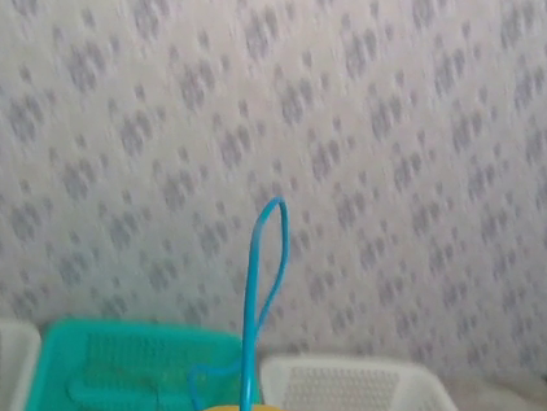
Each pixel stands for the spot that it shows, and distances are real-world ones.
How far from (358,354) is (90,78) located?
594mm

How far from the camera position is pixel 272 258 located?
2.297 ft

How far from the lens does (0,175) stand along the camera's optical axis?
21.76 inches

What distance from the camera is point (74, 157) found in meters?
0.56

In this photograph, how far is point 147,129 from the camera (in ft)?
1.86

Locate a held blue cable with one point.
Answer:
[245,372]

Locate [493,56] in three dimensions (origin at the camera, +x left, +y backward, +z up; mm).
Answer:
(-256, -627, 173)

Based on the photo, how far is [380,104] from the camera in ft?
2.04

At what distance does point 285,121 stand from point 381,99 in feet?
0.39

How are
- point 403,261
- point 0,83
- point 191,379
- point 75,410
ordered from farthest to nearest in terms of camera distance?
point 403,261
point 191,379
point 75,410
point 0,83

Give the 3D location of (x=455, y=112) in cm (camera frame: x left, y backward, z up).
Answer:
(-22.3, -65.2, 11.3)

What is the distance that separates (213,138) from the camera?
1.945 feet

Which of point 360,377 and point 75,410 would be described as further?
point 360,377

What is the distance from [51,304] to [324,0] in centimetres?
50.0

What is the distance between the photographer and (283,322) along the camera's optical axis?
0.76 metres

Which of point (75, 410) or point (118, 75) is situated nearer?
point (118, 75)

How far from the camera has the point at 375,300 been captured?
78.5 cm

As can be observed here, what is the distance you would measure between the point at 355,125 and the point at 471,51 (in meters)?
0.15
